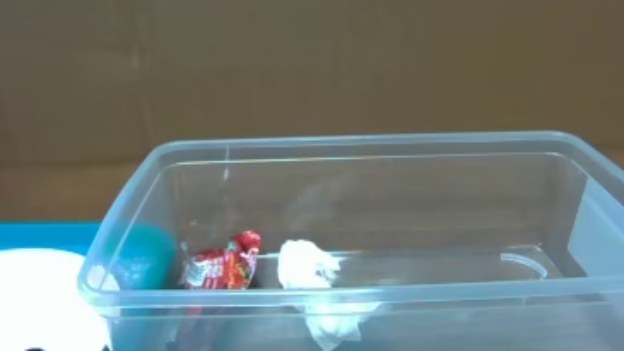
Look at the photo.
### Does the spot at (x=387, y=324) sit beyond the 100 millimetres mark from the camera? Return JSON.
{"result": true}

### What's the distance to the spot at (x=269, y=96) from the camera position? Measure in millimeters. Return JSON.
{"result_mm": 602}

### Camera-to-spot at (x=486, y=23) range? Measure in millimeters. Return JSON.
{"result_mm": 570}

### The spot at (x=556, y=105) or the spot at (x=93, y=249): which one is nearer the camera? Return JSON.
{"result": "spot at (x=93, y=249)"}

### Of the two, the spot at (x=364, y=101) and the spot at (x=216, y=199), which is closest to the camera? Return JSON.
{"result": "spot at (x=216, y=199)"}

### what's the real distance the spot at (x=93, y=249) to the spot at (x=486, y=23)
Measure in millimeters. Return JSON.
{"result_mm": 450}

### Distance between the spot at (x=556, y=105) and the spot at (x=216, y=199) please
Measure in millimeters. Return JSON.
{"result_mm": 402}

